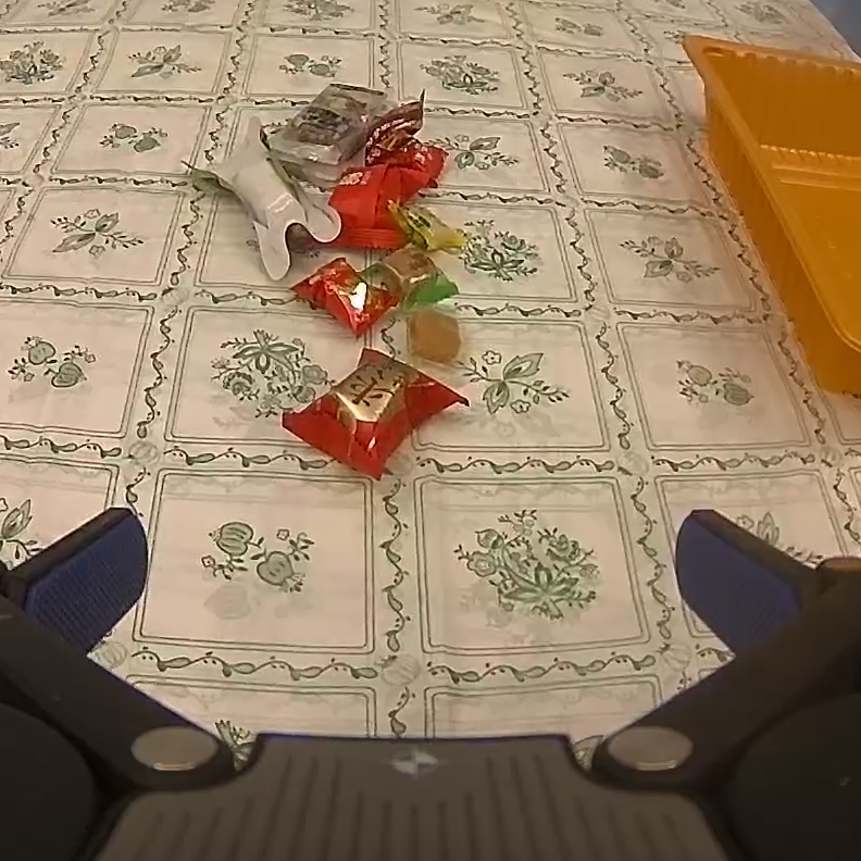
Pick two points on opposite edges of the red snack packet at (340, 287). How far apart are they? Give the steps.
True size ≈ 3.7 cm
Endpoints: (315, 269), (381, 316)
Apparent size = √((381 - 315)² + (316 - 269)²) = 81 px
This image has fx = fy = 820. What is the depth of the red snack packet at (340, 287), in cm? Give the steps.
Distance from the camera = focal length · true size / apparent size = 820 · 3.7 / 81 = 37.5 cm
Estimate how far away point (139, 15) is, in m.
0.559
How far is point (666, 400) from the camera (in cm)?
35.5
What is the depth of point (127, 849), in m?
0.047
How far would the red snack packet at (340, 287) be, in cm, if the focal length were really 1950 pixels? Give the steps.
Distance from the camera = focal length · true size / apparent size = 1950 · 3.7 / 81 = 89.1 cm
